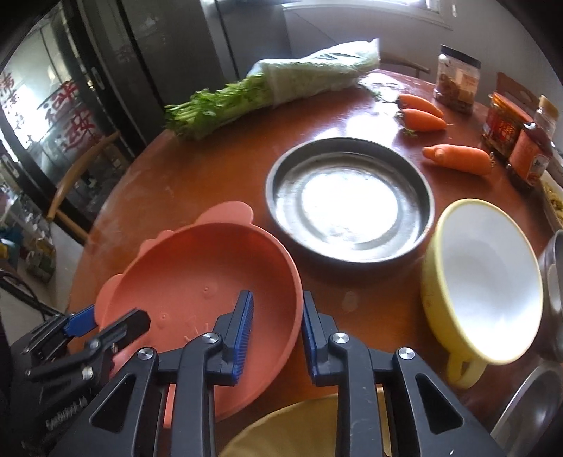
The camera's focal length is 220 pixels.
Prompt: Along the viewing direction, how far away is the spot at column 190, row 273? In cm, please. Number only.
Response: 15.2

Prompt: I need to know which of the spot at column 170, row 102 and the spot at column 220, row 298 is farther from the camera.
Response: spot at column 170, row 102

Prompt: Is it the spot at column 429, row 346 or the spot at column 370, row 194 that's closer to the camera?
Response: spot at column 429, row 346

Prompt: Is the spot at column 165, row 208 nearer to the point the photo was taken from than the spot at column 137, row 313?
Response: no

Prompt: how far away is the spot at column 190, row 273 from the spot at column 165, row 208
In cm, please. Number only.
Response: 10.1

